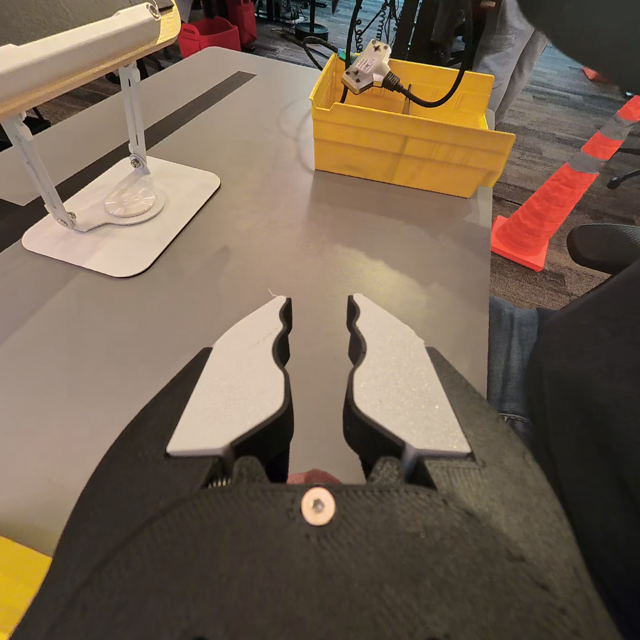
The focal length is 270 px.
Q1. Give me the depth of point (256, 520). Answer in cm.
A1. about 4.7 centimeters

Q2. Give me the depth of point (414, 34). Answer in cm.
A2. about 177.7 centimeters

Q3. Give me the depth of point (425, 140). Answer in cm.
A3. about 39.4 centimeters

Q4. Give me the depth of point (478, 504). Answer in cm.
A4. about 5.3 centimeters

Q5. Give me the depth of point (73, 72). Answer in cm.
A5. about 22.8 centimeters

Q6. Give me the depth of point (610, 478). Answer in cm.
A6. about 18.4 centimeters

